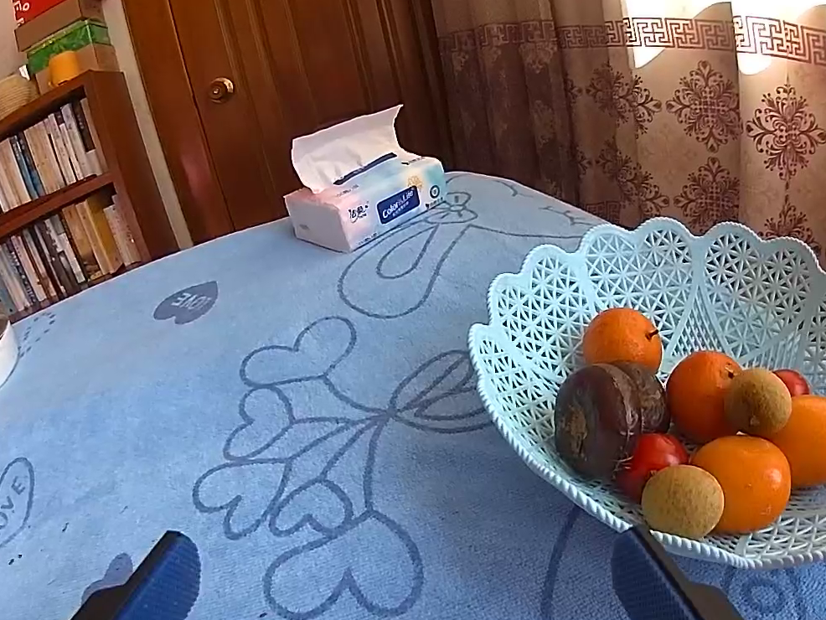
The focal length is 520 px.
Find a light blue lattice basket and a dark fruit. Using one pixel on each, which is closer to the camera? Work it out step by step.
Light blue lattice basket: at (734, 291), depth ≈ 24.3 cm
Dark fruit: at (599, 427), depth ≈ 16.8 cm
Comparison: 16.8 < 24.3
Closer to the camera: dark fruit
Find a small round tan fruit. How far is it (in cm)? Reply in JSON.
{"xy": [683, 499], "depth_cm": 14.4}
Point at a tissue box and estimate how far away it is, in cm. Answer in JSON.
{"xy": [343, 216], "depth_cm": 40.9}
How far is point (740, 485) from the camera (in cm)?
14.7
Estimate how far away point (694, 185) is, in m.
0.69
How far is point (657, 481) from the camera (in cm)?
15.2
